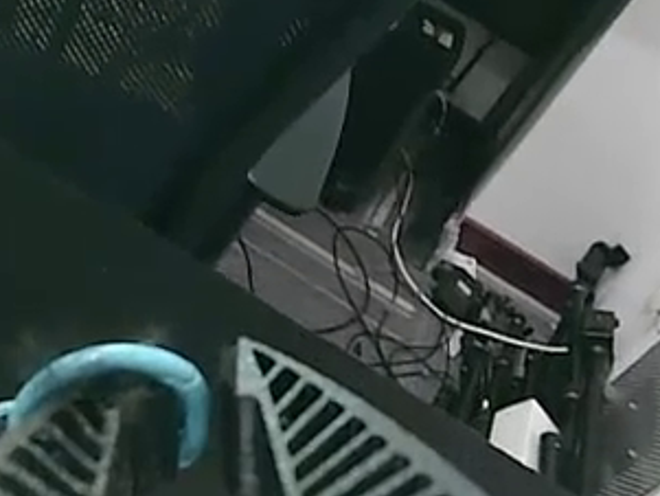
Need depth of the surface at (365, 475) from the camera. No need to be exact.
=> 10 cm
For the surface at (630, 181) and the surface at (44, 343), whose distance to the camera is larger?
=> the surface at (630, 181)
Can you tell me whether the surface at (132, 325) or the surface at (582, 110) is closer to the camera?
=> the surface at (132, 325)
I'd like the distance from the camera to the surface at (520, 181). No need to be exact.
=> 179 cm
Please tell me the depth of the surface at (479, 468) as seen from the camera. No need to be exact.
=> 45 cm
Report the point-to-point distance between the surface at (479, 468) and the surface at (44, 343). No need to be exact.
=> 20 cm
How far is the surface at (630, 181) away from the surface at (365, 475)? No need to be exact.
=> 167 cm
